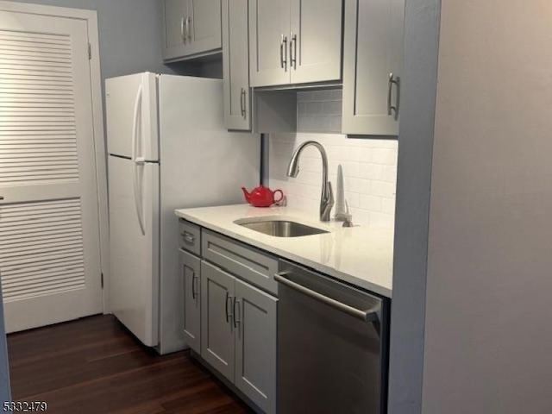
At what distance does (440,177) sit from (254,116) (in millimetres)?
1791

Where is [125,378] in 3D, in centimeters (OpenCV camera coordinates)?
(-84, 95, 292)

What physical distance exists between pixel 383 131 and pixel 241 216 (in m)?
1.12

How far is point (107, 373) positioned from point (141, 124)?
1436mm

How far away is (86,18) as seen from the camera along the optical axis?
3.59 metres

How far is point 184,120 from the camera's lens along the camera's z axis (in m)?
3.10

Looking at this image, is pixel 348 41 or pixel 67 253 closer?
pixel 348 41

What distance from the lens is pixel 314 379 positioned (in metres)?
2.04

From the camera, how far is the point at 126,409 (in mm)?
2609

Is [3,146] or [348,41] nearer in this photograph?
[348,41]

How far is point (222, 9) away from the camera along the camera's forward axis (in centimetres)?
307

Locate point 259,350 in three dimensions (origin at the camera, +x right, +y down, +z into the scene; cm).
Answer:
(-8, 66, 242)

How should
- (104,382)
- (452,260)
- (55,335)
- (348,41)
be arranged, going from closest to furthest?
1. (452,260)
2. (348,41)
3. (104,382)
4. (55,335)

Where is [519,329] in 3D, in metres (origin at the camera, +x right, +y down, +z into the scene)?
(0.71, 0.36, 1.53)

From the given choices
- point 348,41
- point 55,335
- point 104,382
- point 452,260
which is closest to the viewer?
point 452,260

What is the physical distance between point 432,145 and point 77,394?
235 cm

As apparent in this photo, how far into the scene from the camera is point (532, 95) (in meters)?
1.44

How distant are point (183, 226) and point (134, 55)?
150cm

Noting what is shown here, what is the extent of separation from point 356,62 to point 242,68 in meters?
0.94

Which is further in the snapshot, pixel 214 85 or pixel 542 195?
pixel 214 85

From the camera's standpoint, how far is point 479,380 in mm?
1470

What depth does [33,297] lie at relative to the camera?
3.59 metres

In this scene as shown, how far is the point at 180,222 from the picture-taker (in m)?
3.12
